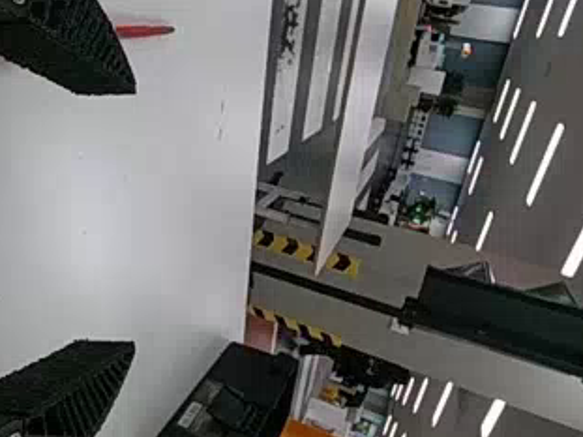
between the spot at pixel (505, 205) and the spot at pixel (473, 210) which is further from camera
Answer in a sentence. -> I'd go with the spot at pixel (473, 210).
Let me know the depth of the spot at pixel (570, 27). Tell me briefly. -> About 6.61 meters from the camera.
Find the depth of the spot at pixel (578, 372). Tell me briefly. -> About 1.66 meters.
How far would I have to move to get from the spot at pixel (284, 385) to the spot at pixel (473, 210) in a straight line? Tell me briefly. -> About 10.60 meters apart.
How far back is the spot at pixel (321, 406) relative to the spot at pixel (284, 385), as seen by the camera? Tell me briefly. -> Roughly 7.88 meters.
